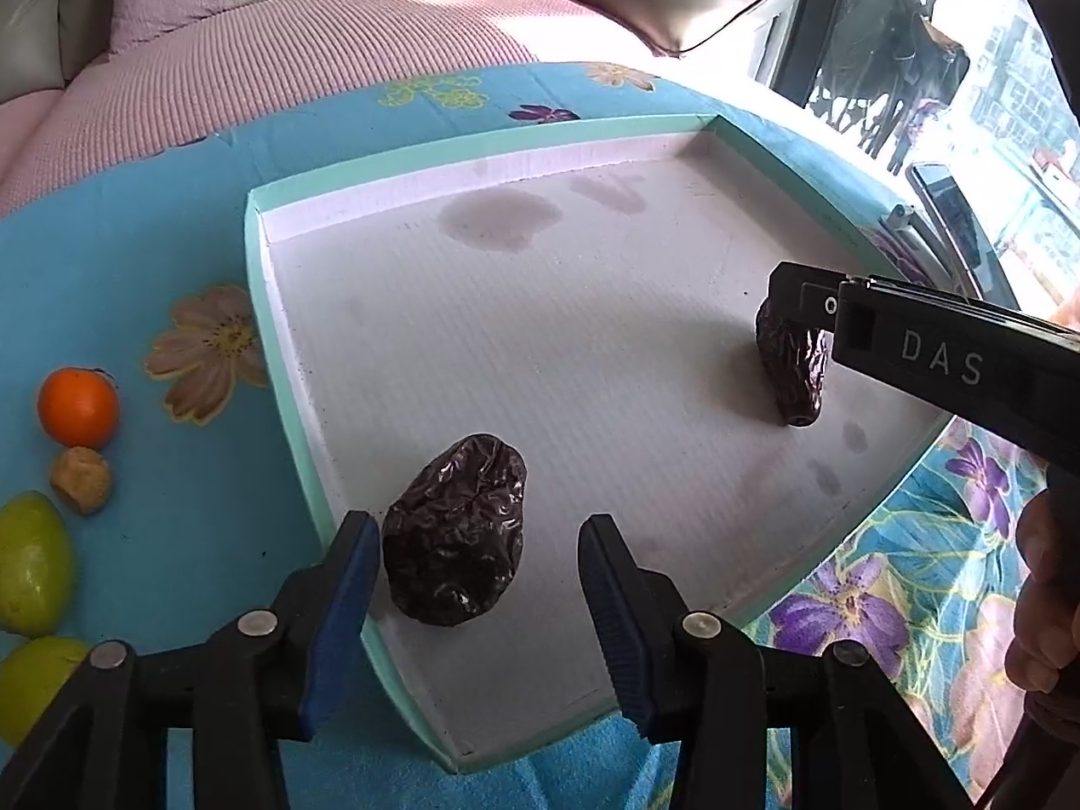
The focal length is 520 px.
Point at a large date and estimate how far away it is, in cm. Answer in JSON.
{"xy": [454, 530], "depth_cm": 12.0}
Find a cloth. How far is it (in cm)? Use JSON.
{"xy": [40, 264], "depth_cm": 22.4}
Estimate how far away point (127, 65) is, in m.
0.42
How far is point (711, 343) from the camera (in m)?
0.20
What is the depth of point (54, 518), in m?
0.13
